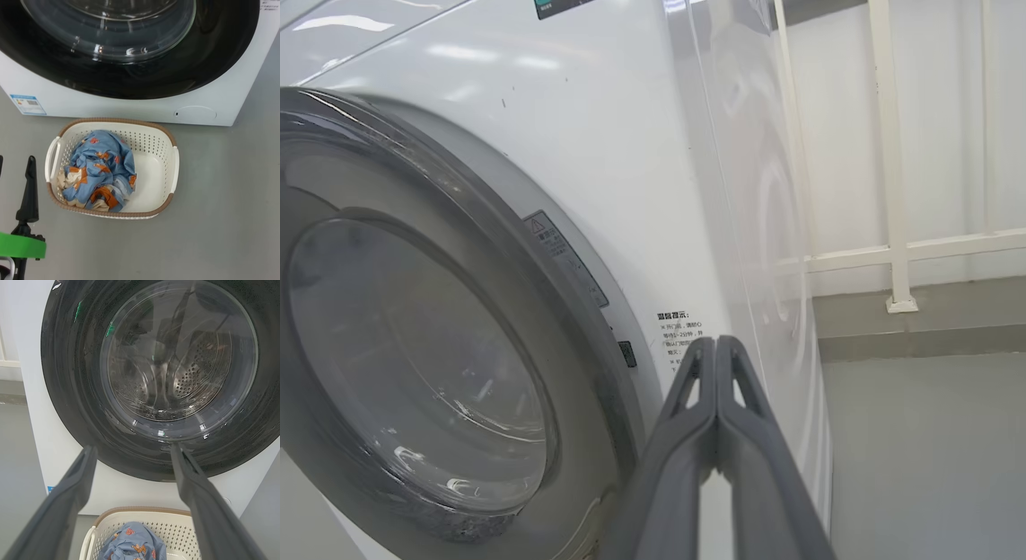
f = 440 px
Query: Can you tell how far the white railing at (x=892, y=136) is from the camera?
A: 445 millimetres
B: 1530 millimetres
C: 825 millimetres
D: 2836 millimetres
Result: C
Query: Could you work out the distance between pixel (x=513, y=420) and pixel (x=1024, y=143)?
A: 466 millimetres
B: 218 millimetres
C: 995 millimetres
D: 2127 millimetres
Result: C
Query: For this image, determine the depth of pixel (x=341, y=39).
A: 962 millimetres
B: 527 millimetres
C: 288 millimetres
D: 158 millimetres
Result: C
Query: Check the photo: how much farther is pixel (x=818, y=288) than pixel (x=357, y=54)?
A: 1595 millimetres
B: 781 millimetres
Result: B
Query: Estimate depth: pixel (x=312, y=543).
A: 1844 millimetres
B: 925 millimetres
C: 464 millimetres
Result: B
